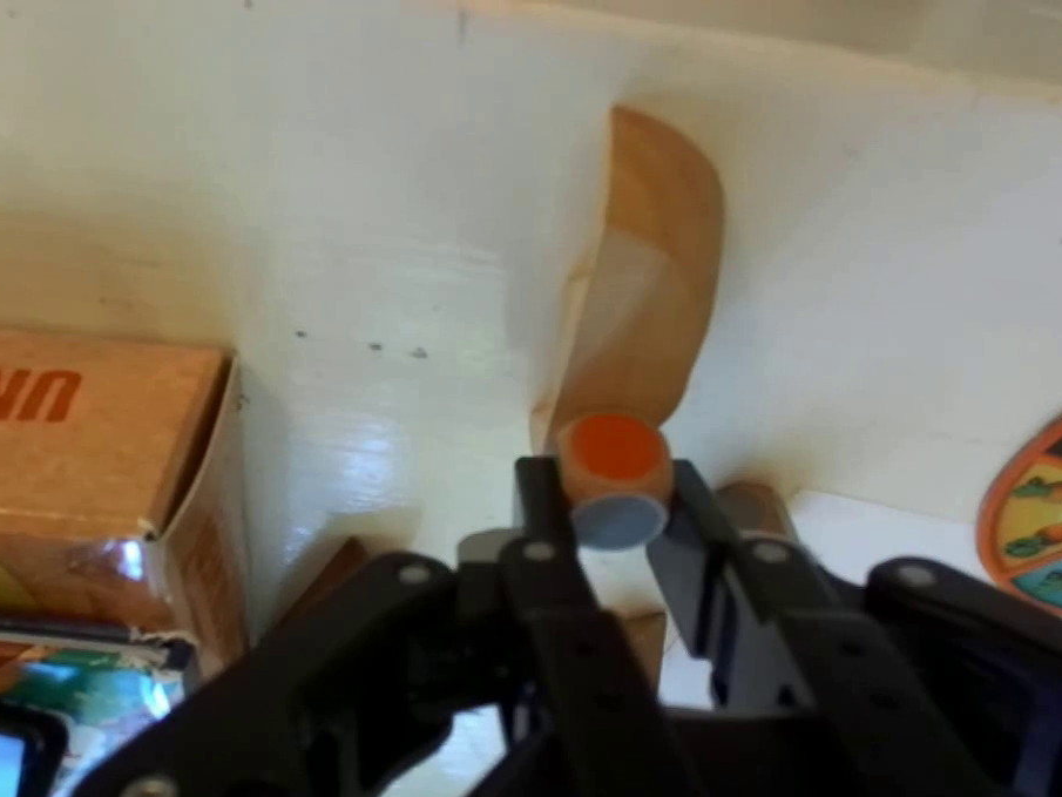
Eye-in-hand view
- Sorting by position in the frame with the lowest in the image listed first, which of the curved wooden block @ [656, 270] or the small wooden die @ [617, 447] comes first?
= the small wooden die
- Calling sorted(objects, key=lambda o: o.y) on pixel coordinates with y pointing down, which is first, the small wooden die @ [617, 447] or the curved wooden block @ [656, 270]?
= the curved wooden block
